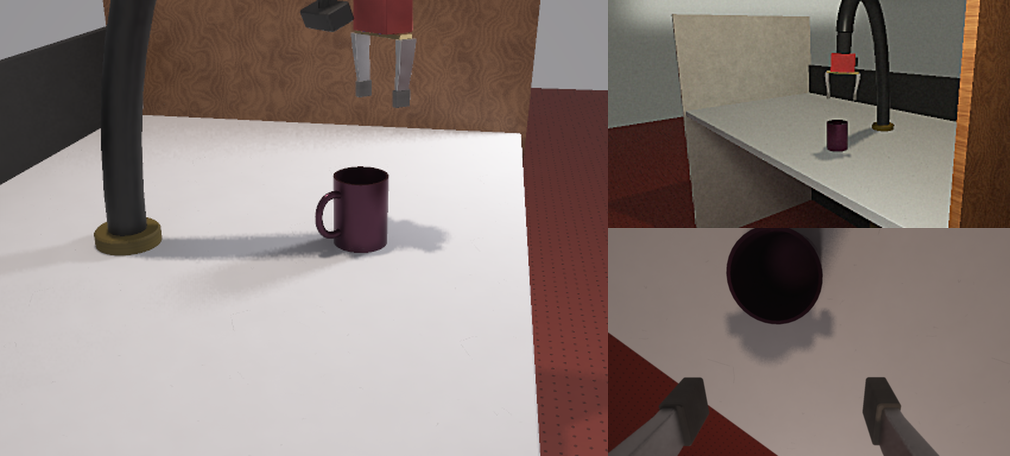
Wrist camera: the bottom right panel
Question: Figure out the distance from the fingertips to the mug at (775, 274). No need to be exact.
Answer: approx 19cm

